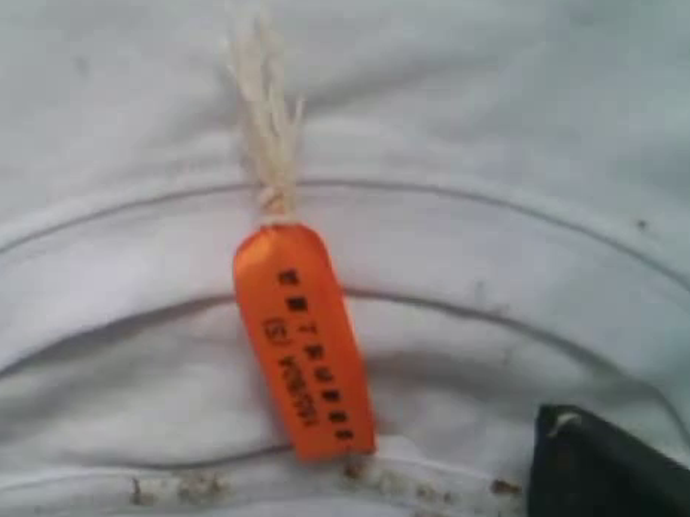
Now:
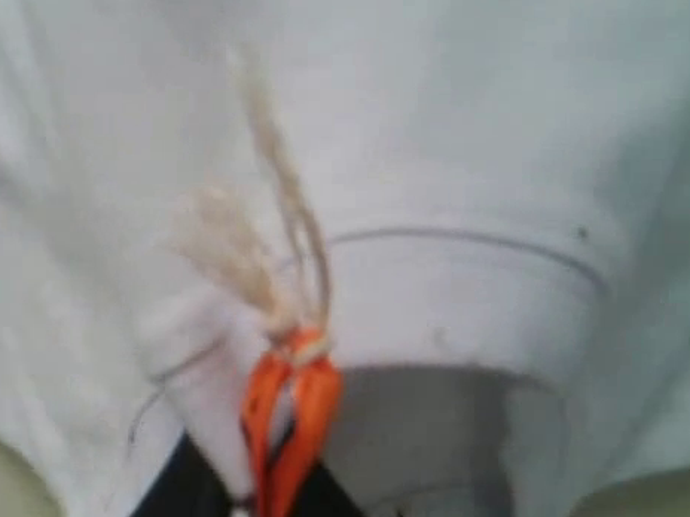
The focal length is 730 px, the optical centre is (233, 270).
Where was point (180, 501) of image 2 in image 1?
on the gripper
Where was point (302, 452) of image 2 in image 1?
on the gripper
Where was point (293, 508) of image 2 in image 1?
on the gripper
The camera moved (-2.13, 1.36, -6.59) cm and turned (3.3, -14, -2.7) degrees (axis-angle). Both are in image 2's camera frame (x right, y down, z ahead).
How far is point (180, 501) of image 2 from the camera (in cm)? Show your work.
In image 1: it moves with the camera, so can't triangulate
Depth ≈ 8.7 cm
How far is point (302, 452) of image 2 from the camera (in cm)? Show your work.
In image 1: it moves with the camera, so can't triangulate
Depth ≈ 9.8 cm
